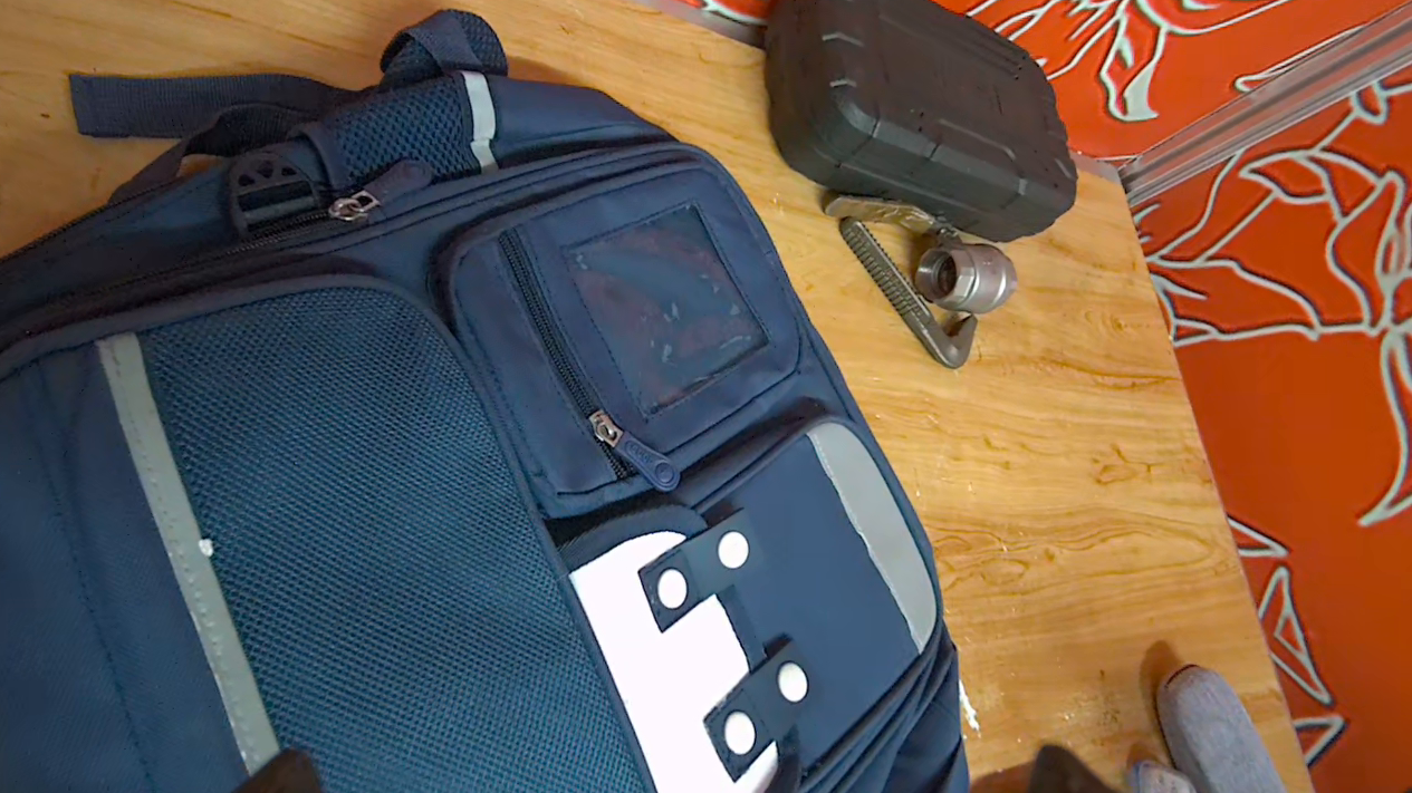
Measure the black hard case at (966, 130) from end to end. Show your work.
True size ≈ 25.2 cm
Endpoints: (767, 39), (1075, 181)
Apparent size = √((1075 - 767)² + (181 - 39)²) = 339 px
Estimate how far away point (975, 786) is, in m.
0.417
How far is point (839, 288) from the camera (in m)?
0.495
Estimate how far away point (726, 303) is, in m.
0.371
